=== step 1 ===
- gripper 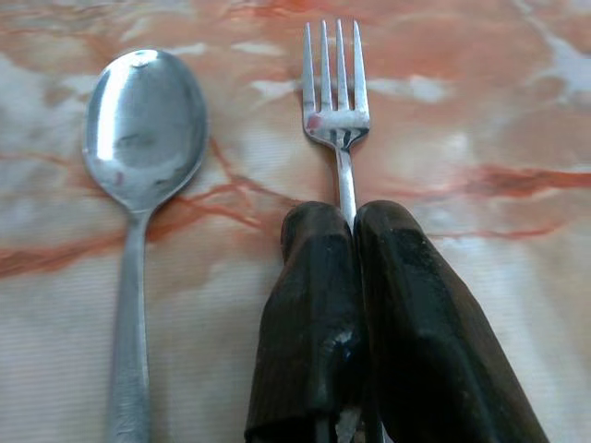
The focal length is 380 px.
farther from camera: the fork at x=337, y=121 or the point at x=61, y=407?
The fork at x=337, y=121.
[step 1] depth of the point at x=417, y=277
66 mm.
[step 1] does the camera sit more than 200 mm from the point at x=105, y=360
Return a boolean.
False
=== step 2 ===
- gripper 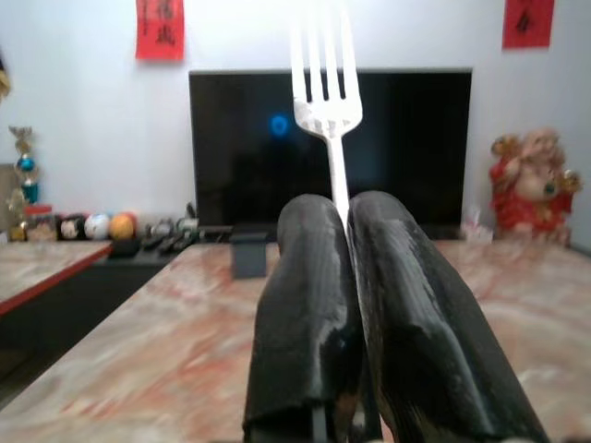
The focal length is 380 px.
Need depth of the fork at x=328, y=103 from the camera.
127 mm.
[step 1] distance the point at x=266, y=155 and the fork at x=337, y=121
28 mm.
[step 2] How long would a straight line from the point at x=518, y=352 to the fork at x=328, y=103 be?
437 mm.
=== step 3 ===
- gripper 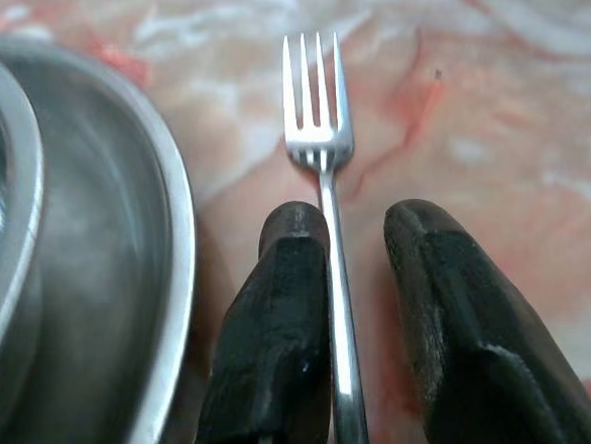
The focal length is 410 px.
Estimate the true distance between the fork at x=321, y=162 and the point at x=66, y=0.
181 mm.
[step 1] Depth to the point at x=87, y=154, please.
116 mm.
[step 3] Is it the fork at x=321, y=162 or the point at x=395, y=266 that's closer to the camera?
The point at x=395, y=266.
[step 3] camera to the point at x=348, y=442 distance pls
84 mm.
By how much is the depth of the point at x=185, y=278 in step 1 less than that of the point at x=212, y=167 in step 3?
35 mm.
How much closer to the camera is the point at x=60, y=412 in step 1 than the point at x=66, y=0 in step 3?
127 mm.
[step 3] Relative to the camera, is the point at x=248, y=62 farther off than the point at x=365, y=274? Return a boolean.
True
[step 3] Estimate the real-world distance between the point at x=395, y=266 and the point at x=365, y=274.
22 mm.
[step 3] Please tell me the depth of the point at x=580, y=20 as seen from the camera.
179 mm.
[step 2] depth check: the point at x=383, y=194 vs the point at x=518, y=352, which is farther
The point at x=518, y=352.
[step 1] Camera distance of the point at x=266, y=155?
125 mm.
